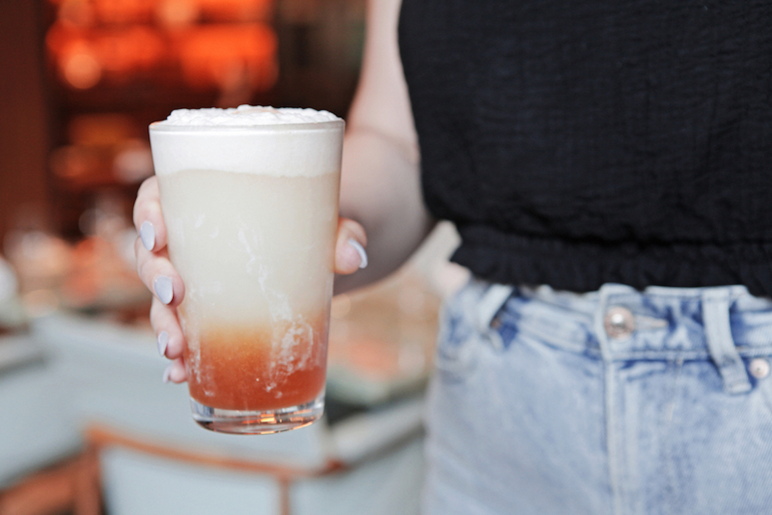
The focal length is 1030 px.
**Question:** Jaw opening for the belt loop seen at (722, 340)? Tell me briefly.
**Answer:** Something like 0.5in.

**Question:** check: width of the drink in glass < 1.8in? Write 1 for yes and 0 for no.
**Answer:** 0

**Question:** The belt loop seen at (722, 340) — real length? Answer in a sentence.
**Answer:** I'd guess 2.1in.

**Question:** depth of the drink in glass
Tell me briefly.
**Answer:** Looks like 18.6in.

